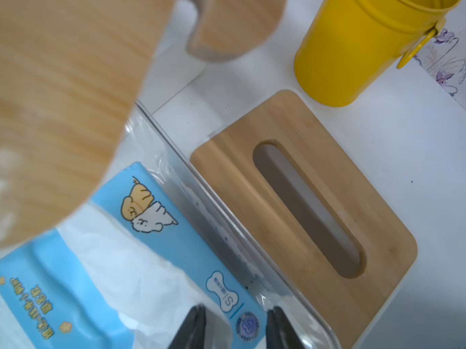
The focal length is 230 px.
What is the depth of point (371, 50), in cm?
21.8
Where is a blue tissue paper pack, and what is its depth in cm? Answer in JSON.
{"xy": [129, 197], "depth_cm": 14.1}
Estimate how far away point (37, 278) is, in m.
0.123
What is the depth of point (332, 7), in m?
0.217
